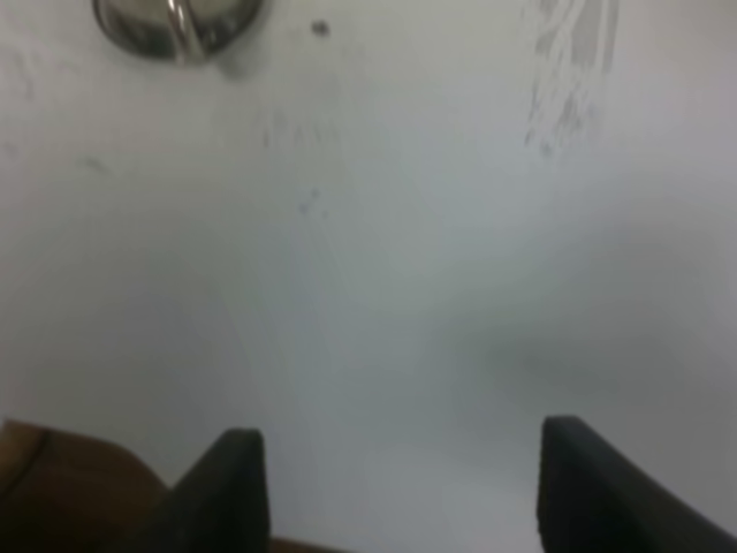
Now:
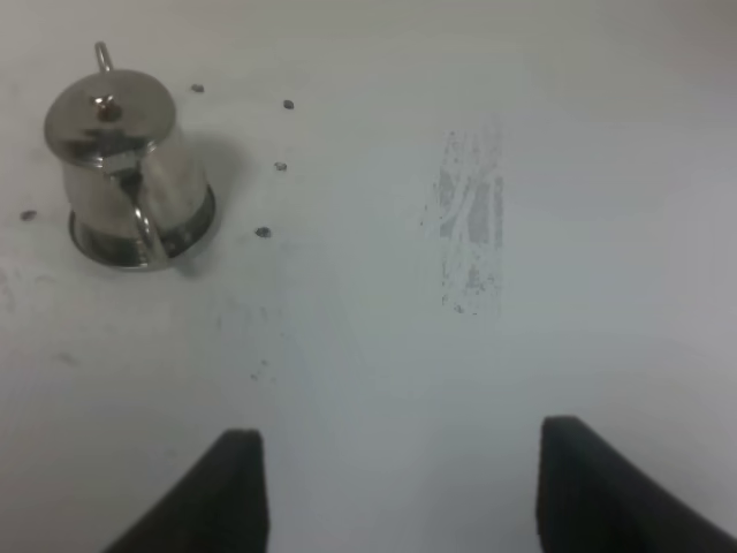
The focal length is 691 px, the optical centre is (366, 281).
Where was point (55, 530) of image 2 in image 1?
[88, 357]
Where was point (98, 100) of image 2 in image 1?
out of view
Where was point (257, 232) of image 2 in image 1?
[313, 27]
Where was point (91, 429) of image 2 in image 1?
[123, 251]
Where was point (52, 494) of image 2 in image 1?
[83, 318]
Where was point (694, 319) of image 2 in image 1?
out of view
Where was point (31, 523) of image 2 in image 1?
[62, 347]
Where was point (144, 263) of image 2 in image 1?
[179, 56]
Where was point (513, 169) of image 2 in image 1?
out of view
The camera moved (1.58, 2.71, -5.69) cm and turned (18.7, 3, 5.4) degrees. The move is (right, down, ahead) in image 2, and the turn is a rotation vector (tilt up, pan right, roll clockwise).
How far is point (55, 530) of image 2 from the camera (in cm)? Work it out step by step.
Same point in image 1: (88, 357)
Lens distortion: small
Corrected for the turn = (88, 357) rotated by (-18.7, -3, -5.4) degrees = (34, 640)
Parallax in y = 640 - 530 = 110 px
Pixels from centre = 640 - 281 = 359 px
Depth = (focal length * move down - pixels from centre * move ahead) / parallax = (691 * 2.71 - 359 * (-5.69)) / 110 = (1872.61 - (-2042.71)) / 110 = 3915.32 / 110 = 35.6 cm
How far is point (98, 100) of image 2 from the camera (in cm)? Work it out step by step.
Same point in image 1: out of view, so can't triangulate
Estimated depth ≈ 38.8 cm
